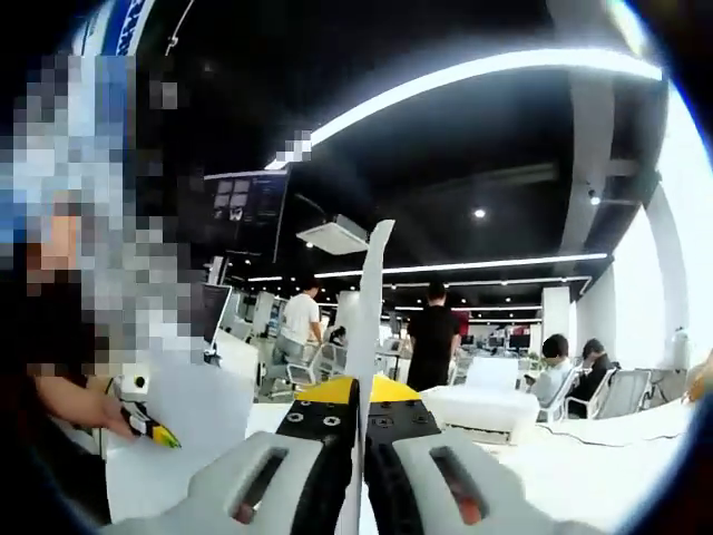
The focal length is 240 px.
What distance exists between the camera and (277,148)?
2.45m

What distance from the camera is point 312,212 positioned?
3.57 metres

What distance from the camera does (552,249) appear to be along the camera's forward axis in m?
3.08

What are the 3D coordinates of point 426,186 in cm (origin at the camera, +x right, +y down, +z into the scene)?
(86.8, -106.4, 273.5)

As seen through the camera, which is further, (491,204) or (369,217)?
(369,217)

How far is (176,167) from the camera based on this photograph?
8.858 ft

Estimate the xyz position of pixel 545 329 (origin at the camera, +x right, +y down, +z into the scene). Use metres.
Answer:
(4.099, 1.266, 3.784)

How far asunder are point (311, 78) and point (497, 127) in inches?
71.55

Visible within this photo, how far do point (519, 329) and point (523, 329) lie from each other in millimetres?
92

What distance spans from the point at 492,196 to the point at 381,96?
2.04 meters

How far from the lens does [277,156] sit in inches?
79.87

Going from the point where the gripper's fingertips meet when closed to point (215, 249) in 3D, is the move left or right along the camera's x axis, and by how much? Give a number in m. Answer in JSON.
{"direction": "left", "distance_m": 0.569}

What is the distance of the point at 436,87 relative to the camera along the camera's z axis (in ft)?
3.56

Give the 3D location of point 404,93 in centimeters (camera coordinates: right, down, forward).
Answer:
(31.4, -117.0, 119.3)

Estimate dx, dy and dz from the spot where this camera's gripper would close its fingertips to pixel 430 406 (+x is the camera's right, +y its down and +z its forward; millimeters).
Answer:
(233, 394, 534)

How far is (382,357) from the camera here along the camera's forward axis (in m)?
3.44

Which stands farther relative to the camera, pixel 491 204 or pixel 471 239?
pixel 471 239

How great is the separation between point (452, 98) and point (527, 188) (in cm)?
149.6

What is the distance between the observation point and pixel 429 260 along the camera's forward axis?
4.49 m

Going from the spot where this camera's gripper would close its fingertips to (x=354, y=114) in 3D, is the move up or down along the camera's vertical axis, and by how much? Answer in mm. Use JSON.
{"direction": "up", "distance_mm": 1212}

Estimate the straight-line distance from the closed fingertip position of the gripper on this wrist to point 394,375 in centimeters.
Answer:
376.6

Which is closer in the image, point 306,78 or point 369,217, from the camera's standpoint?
point 306,78

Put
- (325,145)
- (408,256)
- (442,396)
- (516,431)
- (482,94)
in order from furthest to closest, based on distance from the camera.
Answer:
(408,256) > (325,145) > (482,94) > (442,396) > (516,431)

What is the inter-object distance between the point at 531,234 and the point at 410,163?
2307 millimetres

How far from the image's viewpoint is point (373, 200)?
3.19m

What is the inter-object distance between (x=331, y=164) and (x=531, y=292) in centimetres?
548.7

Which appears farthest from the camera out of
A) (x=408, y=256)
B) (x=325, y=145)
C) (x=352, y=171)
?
(x=408, y=256)
